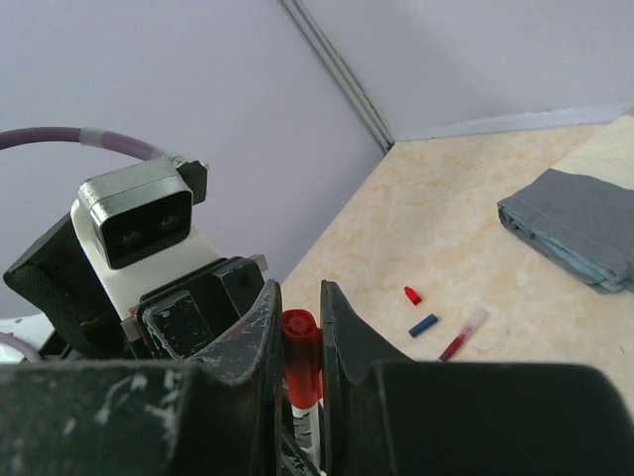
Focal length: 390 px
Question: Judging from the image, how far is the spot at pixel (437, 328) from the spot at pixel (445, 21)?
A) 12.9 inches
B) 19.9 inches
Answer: B)

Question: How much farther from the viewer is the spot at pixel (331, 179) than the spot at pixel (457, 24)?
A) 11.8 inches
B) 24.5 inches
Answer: A)

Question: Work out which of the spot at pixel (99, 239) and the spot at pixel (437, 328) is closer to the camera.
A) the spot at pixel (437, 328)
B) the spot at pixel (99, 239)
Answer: B)

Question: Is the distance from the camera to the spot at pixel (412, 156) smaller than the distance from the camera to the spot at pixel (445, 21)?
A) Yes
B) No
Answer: B)

